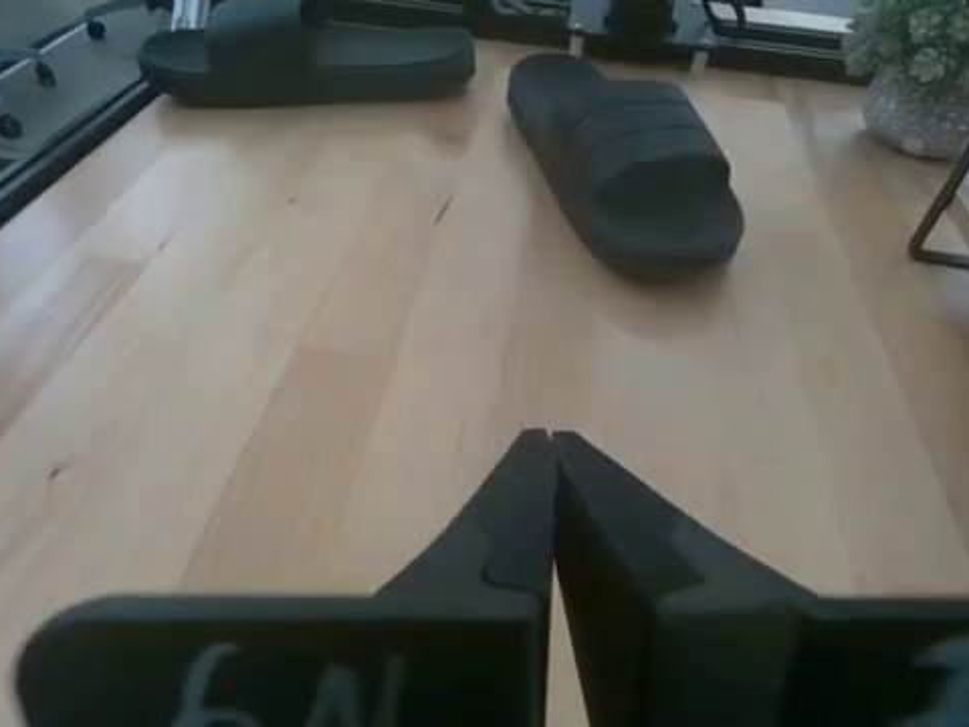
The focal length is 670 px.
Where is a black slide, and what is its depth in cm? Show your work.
Location: (636, 168)
Edge pixels: (556, 197), (699, 119)
Apparent size = √((699 - 556)² + (197 - 119)²) = 163 px
Actual size ≈ 8.8 cm
Distance from the camera = focal length · actual size / apparent size = 670 · 8.8 / 163 = 36.2 cm
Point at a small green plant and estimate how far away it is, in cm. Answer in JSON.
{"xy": [945, 41], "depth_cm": 39.5}
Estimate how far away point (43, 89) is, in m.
2.227
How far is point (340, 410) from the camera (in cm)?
27.9
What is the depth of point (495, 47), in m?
0.574
